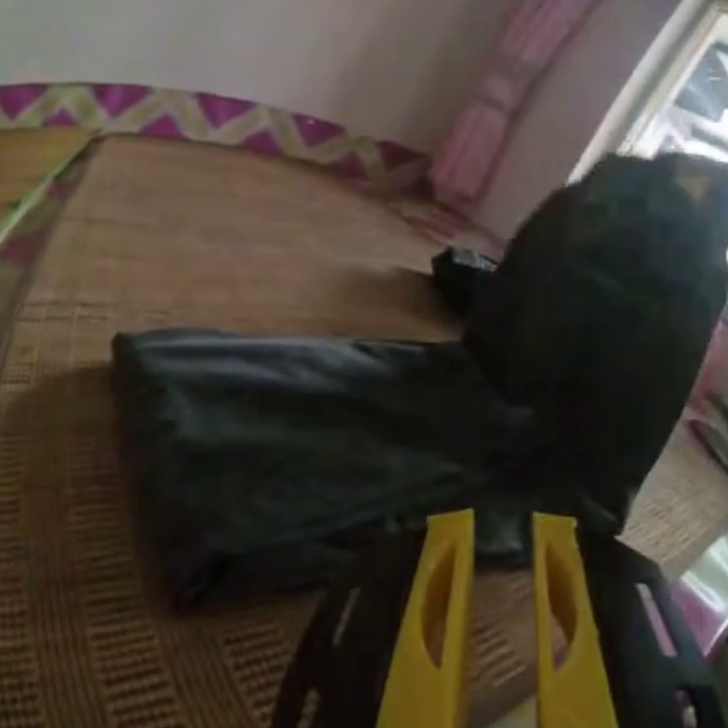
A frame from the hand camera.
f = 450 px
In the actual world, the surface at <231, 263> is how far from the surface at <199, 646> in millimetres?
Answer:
Best guess: 578 millimeters.
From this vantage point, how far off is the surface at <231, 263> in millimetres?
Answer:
I'd estimate 690 millimeters.
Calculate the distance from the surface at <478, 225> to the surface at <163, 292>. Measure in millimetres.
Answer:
Approximately 1834 millimeters.
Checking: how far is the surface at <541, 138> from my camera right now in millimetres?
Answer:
Somewhere near 1874 millimeters.
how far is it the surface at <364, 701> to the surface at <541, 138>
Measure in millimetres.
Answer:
I'd say 2228 millimeters.
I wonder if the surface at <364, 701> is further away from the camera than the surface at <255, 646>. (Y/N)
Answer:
N.
